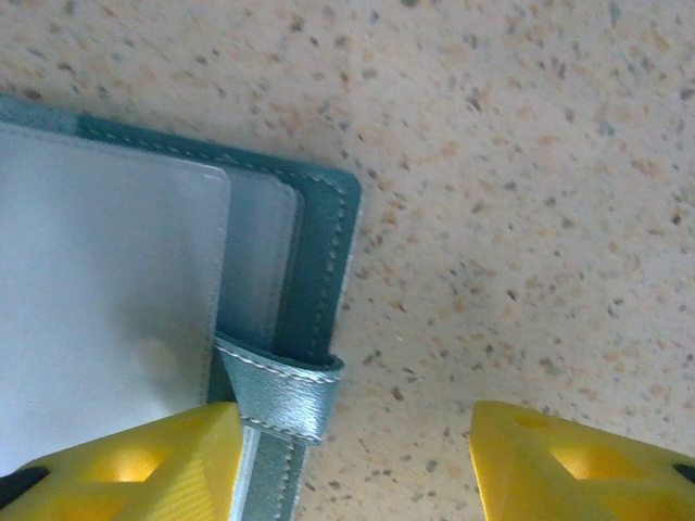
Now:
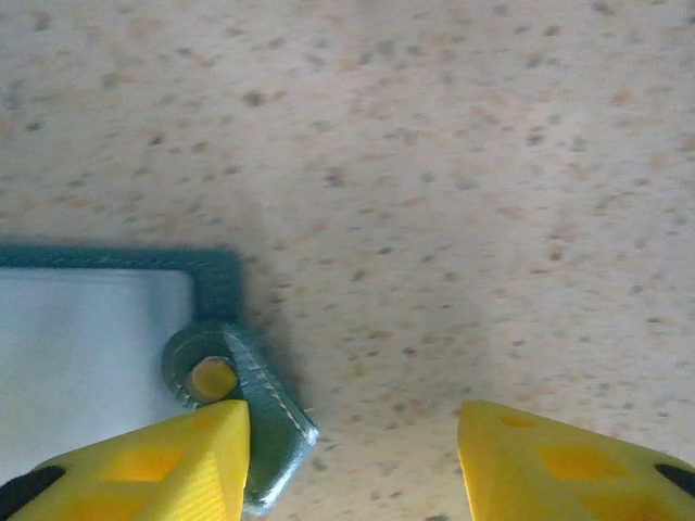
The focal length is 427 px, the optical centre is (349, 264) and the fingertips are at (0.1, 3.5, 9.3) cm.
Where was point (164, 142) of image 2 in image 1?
[303, 31]
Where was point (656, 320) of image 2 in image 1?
out of view
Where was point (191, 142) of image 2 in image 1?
[333, 36]
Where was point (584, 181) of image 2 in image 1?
out of view
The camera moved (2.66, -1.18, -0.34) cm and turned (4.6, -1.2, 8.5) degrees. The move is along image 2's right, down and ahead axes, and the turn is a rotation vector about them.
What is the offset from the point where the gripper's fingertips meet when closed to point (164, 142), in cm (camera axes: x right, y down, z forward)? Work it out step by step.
Same point in image 1: (303, 31)
Lens distortion: small
Corrected for the turn = (303, 31) rotated by (-4.6, 1.2, -8.5) degrees = (284, 82)
Parallax in x = 284 - 164 = 120 px
Pixels from centre = 284 - 349 = -65 px
Depth = (focal length * move right - pixels from centre * move ahead) / parallax = (427 * 2.66 - (-65) * (-0.34)) / 120 = (1135.82 - 22.1) / 120 = 1113.72 / 120 = 9.3 cm
Right of the camera = (x - centre x) * depth / focal length = (164 - 349) * 9.3 / 427 = -4.0 cm
Down from the camera = (y - centre y) * depth / focal length = (142 - 264) * 9.3 / 427 = -2.7 cm
Offset = (right, down, depth) - fingertips = (-4.0, -2.7, 9.3) - (0.1, 3.5, 9.3) = (-4.1, -6.2, 0.0) cm
Would the fingertips close on that exact spot? no
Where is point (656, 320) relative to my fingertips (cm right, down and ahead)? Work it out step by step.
Same point in image 1: out of view, so can't triangulate
Depth by eye ≈ 10.2 cm
Right of the camera ≈ 7.5 cm
Down from the camera ≈ 1.4 cm
Offset = (right, down, depth) - fingertips = (7.5, 1.4, 10.2) - (0.1, 3.5, 9.3) = (7.4, -2.1, 0.9) cm
Would the fingertips close on that exact spot? no
